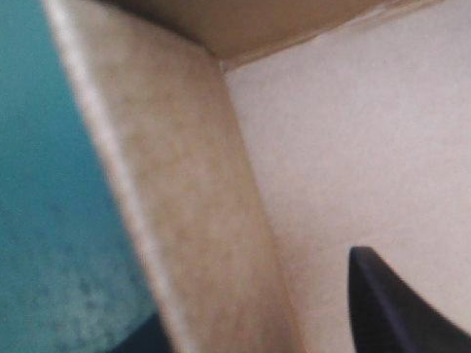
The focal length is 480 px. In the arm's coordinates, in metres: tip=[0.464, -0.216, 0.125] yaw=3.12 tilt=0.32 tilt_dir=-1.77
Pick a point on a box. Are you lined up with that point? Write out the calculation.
Box: pixel (290, 106)
Where the gripper would land: (282, 242)
Gap right in the picture ≈ 0.004 m
Gap up in the picture ≈ 0.046 m
Picture right, in the arm's axes = (cos(yaw), sin(yaw)) = (cos(3.12), sin(3.12)) = (-1.000, 0.022)
Picture up, in the arm's axes = (-sin(yaw), cos(yaw)) = (-0.022, -1.000)
Move = gap right × picture right + gap up × picture up = 0.004 × (-1.000, 0.022) + 0.046 × (-0.022, -1.000) = (-0.005, -0.046) m
New position = tip + move = (0.464, -0.216) + (-0.005, -0.046) = (0.459, -0.262) m
Distance to move = √((-0.005)² + (-0.046)²) = 0.046 m
Lined up (within 0.02 m)? 0.046 ≥ 0.02, so no
